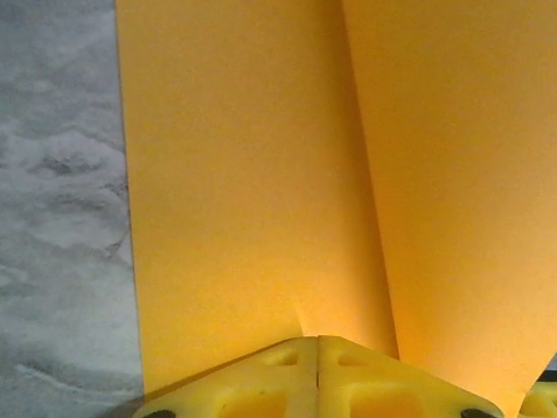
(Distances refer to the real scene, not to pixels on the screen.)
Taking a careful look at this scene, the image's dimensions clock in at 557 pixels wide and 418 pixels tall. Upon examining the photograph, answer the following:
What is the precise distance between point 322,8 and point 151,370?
6.3 centimetres

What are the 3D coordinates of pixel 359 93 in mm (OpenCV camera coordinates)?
(15, -21, 81)

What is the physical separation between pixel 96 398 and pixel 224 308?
0.022 meters

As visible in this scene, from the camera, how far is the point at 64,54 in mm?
53

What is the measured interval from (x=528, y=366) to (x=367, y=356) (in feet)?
0.144

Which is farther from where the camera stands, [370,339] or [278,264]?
[370,339]

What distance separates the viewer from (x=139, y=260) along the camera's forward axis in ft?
0.217

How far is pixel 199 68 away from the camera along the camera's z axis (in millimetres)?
63

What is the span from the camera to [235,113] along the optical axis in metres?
0.068

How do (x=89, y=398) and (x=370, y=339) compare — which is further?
(x=370, y=339)

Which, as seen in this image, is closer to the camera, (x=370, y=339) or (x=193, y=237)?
(x=193, y=237)

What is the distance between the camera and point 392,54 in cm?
7.6

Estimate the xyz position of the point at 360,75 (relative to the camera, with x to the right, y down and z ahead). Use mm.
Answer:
(14, -24, 79)

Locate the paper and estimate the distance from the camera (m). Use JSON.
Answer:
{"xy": [280, 144], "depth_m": 0.074}

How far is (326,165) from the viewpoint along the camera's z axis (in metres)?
0.081

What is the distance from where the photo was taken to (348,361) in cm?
8.1

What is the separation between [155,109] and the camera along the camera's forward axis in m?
0.061

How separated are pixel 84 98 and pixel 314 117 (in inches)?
1.42
